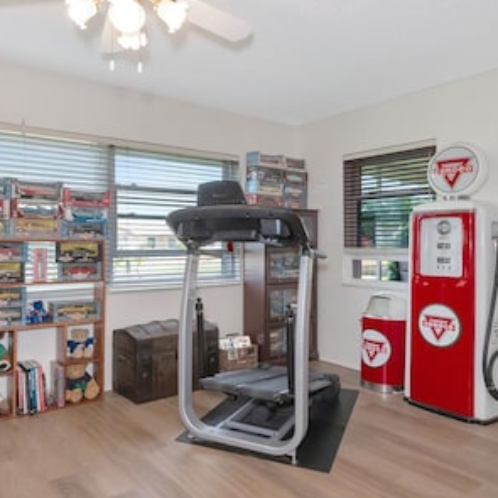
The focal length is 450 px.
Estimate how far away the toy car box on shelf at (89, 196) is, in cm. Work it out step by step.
Edges: (62, 196), (110, 199)
Real size ≈ 38.8 cm
Size in pixels = √((110 - 62)² + (199 - 196)²) = 48 px
Distance = focal length · real size / size in pixels = 450 · 38.8 / 48 = 363.8 cm
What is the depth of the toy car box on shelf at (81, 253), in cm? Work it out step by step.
Edges: (55, 252), (101, 251)
Real size ≈ 37.6 cm
Size in pixels = √((101 - 55)² + (252 - 251)²) = 46 px
Distance = focal length · real size / size in pixels = 450 · 37.6 / 46 = 367.8 cm
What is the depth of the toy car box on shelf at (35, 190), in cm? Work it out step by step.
Edges: (13, 189), (63, 192)
Real size ≈ 37.8 cm
Size in pixels = √((63 - 13)² + (192 - 189)²) = 50 px
Distance = focal length · real size / size in pixels = 450 · 37.8 / 50 = 340.2 cm
